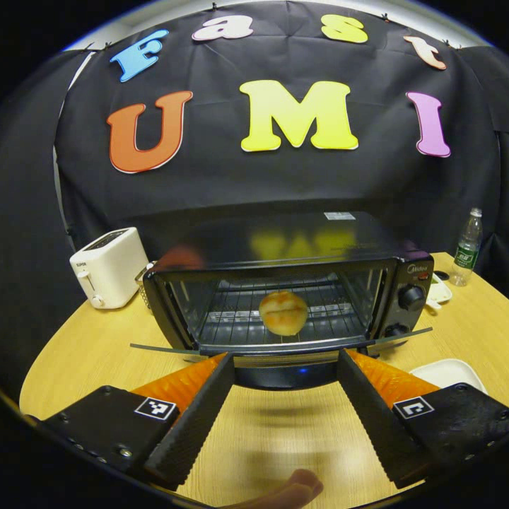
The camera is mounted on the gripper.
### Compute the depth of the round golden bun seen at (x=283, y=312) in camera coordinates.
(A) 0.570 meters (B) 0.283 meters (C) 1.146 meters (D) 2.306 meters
(B)

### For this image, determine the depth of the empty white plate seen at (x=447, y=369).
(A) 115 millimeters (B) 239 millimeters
(B)

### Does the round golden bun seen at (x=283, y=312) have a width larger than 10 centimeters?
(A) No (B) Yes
(A)

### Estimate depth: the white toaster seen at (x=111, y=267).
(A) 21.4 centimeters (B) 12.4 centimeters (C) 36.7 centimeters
(C)

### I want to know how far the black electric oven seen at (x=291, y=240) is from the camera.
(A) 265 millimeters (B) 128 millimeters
(A)

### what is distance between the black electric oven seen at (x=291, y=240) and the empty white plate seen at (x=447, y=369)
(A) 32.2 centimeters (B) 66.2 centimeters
(A)

